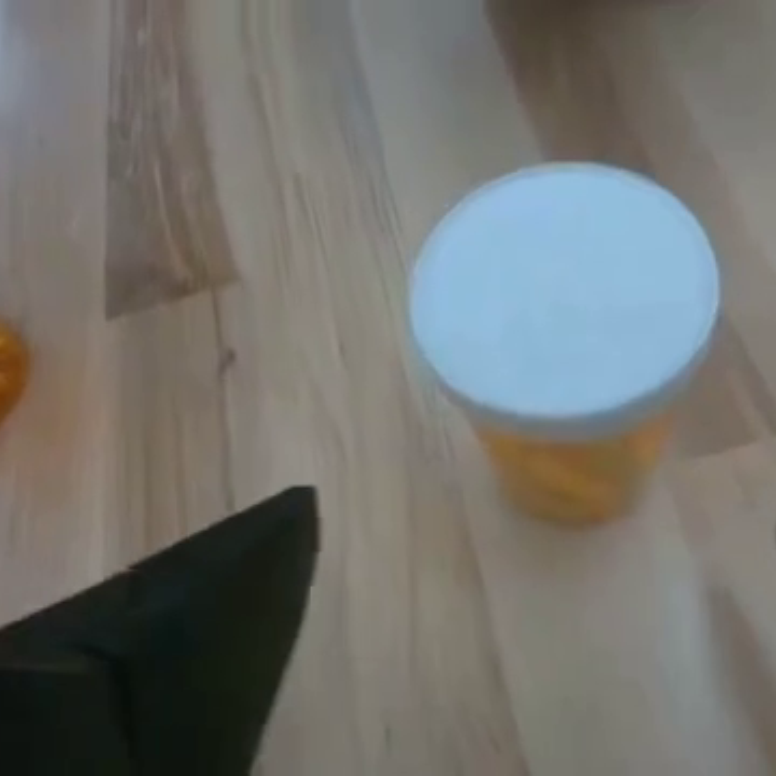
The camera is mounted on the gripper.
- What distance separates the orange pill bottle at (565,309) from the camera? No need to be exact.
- 0.10 m.
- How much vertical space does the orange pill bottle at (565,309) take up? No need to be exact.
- 0.06 m.
